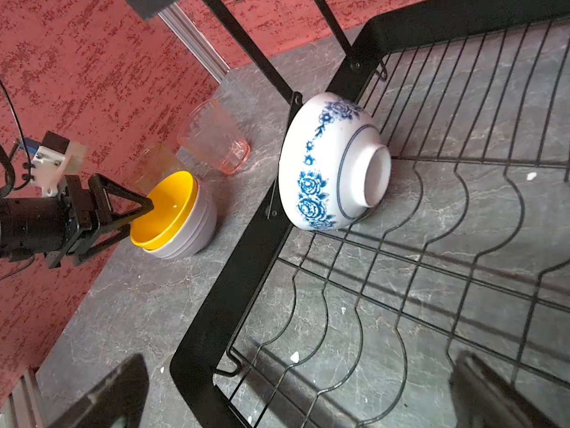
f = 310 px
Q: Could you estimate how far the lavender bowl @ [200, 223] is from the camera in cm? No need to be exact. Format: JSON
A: {"estimate_cm": 41}
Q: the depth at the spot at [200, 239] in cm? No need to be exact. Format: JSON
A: {"estimate_cm": 42}
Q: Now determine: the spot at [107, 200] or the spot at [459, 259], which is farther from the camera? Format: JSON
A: {"estimate": "spot at [107, 200]"}
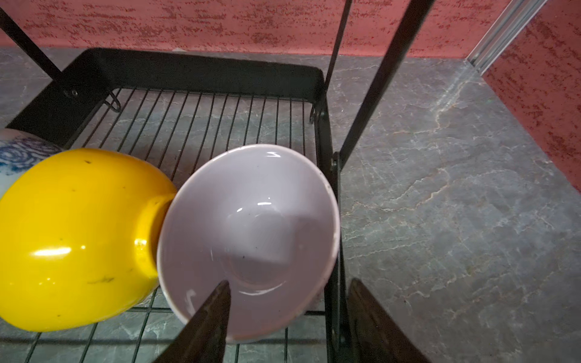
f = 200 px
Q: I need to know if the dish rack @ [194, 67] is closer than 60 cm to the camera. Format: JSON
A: {"estimate": true}
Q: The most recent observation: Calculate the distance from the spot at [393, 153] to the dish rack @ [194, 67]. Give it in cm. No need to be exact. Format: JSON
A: {"estimate_cm": 28}
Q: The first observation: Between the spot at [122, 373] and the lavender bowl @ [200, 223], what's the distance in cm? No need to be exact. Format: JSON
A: {"estimate_cm": 33}
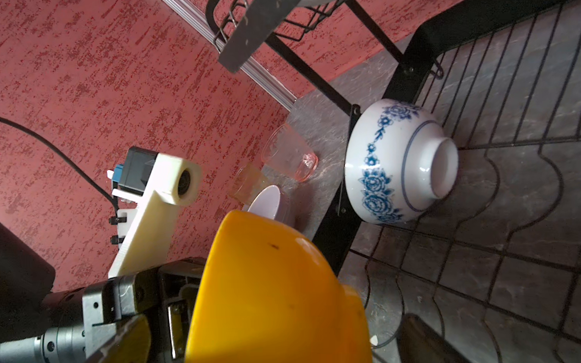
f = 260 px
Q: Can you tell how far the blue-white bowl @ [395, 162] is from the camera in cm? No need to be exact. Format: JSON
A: {"estimate_cm": 21}
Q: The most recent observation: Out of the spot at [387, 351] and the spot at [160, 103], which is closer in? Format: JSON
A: {"estimate": "spot at [387, 351]"}
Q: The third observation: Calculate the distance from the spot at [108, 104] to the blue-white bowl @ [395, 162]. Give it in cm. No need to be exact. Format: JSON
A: {"estimate_cm": 68}
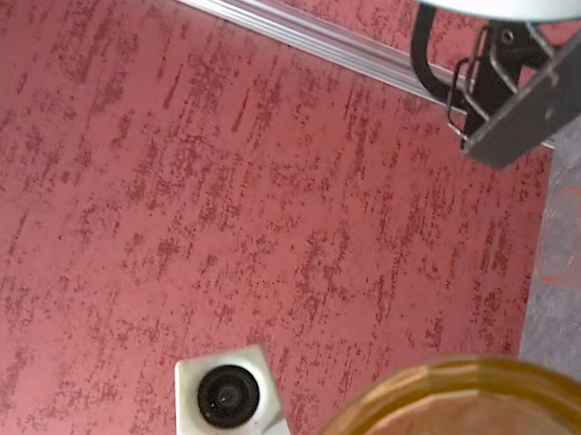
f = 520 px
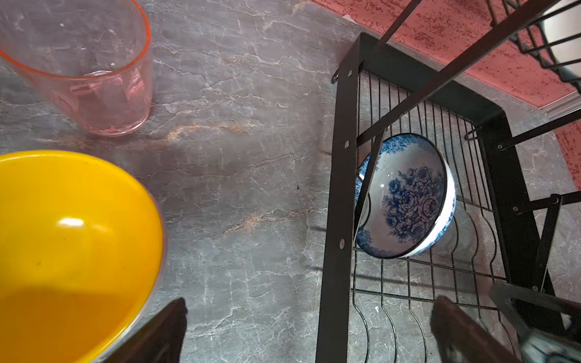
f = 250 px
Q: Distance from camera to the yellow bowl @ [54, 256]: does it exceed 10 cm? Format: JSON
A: {"estimate": true}
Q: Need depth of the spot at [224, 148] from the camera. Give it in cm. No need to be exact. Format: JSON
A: {"estimate_cm": 27}
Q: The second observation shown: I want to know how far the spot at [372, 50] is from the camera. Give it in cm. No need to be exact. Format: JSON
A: {"estimate_cm": 43}
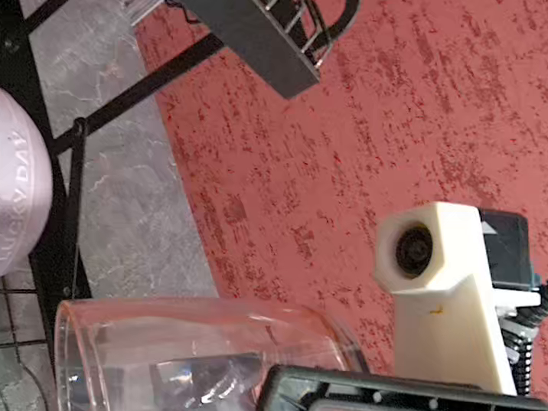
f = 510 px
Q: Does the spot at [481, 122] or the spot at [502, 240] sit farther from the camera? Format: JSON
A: {"estimate": "spot at [481, 122]"}
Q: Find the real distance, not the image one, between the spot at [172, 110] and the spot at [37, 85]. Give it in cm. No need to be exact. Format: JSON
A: {"estimate_cm": 45}
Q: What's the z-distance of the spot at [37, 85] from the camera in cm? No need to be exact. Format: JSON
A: {"estimate_cm": 37}
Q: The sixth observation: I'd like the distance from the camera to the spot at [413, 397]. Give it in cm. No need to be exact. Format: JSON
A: {"estimate_cm": 16}
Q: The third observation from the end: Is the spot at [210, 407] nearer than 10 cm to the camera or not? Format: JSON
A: {"estimate": false}
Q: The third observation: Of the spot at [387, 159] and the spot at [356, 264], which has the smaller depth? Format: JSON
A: {"estimate": "spot at [387, 159]"}
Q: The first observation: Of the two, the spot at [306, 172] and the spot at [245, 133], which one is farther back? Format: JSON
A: {"estimate": "spot at [245, 133]"}
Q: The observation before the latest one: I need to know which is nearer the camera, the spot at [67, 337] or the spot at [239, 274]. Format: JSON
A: {"estimate": "spot at [67, 337]"}
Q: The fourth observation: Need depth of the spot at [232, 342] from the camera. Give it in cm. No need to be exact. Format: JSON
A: {"estimate_cm": 70}
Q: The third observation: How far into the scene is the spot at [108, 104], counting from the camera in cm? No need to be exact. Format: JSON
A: {"estimate_cm": 60}
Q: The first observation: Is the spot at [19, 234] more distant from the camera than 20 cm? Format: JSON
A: {"estimate": true}
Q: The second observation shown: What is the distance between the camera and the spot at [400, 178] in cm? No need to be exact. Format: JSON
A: {"estimate_cm": 26}
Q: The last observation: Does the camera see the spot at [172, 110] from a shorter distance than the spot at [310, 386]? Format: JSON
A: {"estimate": false}
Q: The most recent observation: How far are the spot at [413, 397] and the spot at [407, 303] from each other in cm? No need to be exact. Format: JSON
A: {"estimate_cm": 9}
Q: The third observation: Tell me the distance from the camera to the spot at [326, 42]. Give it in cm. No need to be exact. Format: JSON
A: {"estimate_cm": 63}
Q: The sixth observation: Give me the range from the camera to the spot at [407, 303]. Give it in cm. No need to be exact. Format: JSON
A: {"estimate_cm": 25}
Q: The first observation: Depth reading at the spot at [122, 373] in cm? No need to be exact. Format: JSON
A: {"estimate_cm": 9}
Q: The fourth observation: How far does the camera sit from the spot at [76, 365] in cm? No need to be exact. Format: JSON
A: {"estimate_cm": 69}
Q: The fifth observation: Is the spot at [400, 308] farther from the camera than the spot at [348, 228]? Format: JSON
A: {"estimate": true}
